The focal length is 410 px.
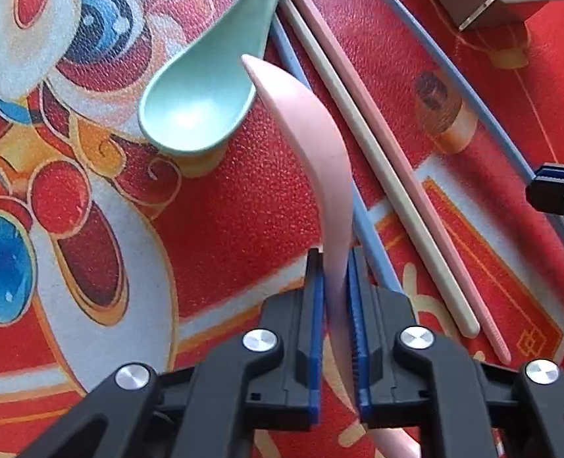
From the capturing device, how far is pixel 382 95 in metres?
0.17

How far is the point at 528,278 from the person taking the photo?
17.8cm

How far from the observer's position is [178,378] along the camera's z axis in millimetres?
81

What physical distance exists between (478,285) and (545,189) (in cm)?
5.5

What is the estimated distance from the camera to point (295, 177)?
156 millimetres

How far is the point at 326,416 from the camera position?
0.464ft

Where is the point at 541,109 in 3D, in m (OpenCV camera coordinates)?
(0.160, -0.070, 0.206)

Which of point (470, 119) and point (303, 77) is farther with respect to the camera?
point (470, 119)

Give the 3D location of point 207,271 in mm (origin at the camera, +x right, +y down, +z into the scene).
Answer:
(-26, 15, 141)

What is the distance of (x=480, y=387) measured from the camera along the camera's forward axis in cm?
6.6

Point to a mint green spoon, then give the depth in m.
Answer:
[214, 70], 0.142 m

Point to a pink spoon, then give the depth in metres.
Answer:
(316, 129), 0.105 metres

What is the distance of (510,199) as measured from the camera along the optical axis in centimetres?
18.4

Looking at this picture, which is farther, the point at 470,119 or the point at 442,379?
the point at 470,119

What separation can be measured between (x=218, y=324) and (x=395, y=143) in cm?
10.4

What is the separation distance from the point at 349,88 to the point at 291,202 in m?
0.06

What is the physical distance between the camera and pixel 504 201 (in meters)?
0.18

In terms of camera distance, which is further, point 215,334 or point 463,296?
point 463,296

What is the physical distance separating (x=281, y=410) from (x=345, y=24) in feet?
0.57
